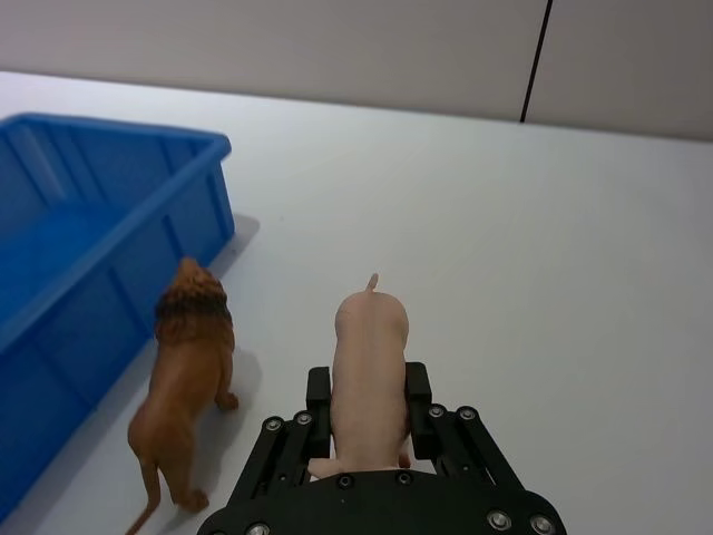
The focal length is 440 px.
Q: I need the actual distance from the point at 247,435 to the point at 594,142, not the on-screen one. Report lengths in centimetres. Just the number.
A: 39.4
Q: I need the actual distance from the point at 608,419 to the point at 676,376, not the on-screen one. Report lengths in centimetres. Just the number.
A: 5.0
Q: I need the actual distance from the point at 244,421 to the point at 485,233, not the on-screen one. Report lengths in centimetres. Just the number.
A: 20.6
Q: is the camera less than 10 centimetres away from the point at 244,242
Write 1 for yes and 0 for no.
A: 0
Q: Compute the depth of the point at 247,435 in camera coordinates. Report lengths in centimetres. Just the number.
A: 21.0
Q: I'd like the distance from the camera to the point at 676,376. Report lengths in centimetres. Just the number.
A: 22.5
